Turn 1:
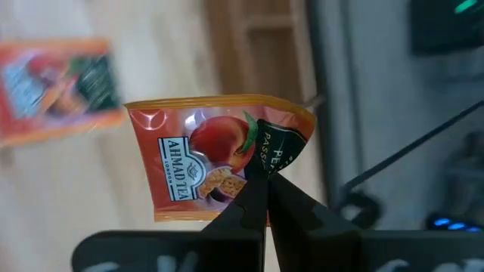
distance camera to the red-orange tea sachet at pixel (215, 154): 0.102 m
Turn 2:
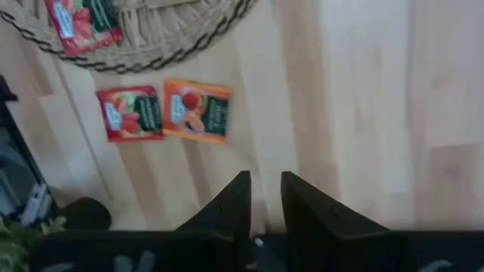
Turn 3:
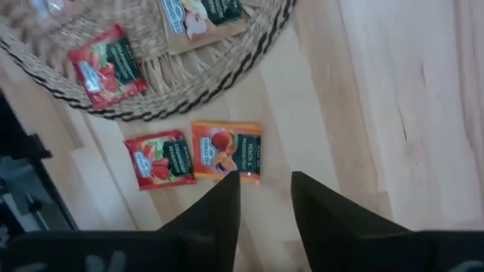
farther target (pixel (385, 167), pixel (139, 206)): pixel (139, 206)
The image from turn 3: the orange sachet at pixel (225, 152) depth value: 0.261 m
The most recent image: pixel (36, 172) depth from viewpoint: 0.322 m
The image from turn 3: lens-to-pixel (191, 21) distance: 0.223 m
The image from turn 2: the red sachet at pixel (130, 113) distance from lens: 0.283 m
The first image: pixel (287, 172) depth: 0.308 m
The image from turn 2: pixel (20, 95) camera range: 0.307 m
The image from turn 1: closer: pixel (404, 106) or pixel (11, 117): pixel (11, 117)
